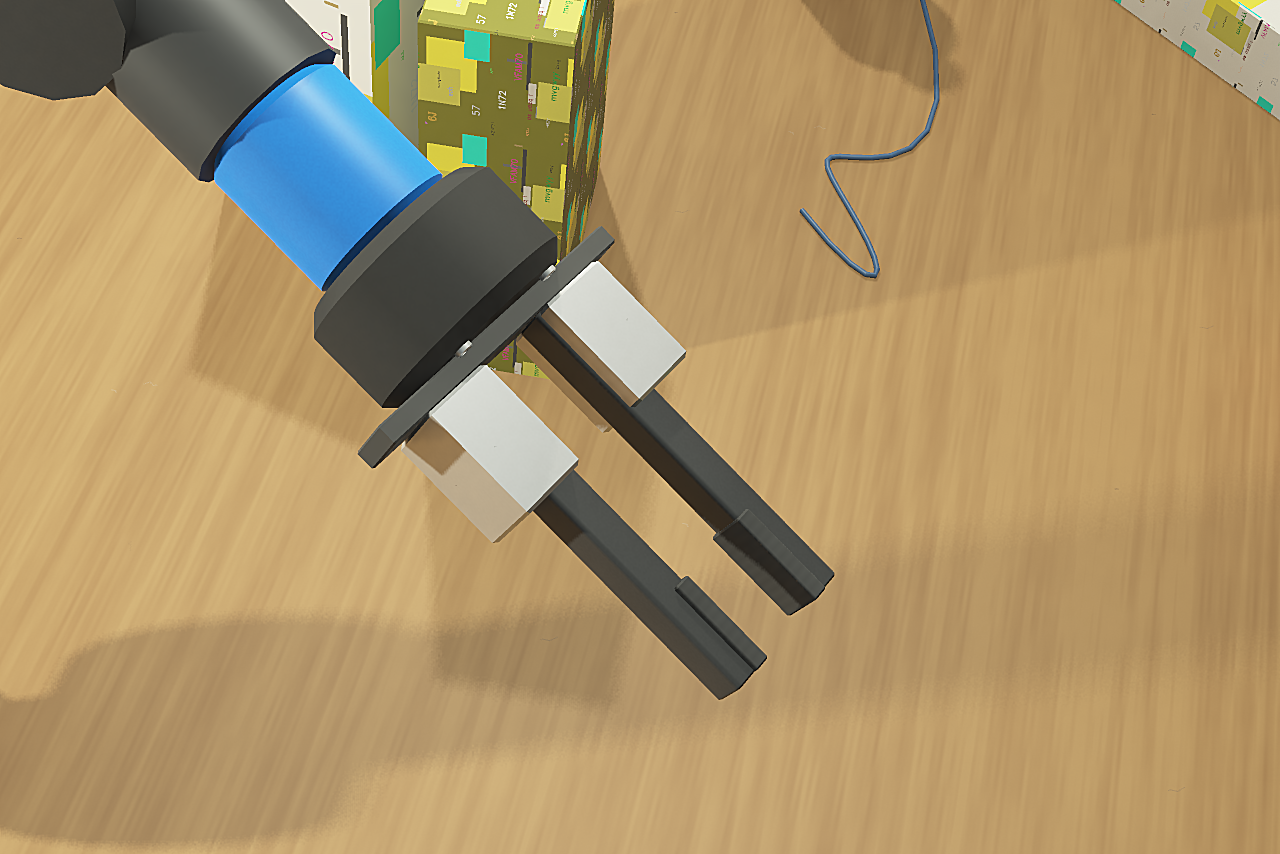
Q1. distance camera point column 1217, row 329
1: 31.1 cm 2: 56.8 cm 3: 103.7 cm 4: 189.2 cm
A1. 3: 103.7 cm

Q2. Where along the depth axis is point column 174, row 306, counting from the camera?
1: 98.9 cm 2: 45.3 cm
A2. 1: 98.9 cm

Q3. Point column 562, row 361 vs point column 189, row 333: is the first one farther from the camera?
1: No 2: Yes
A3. 1: No

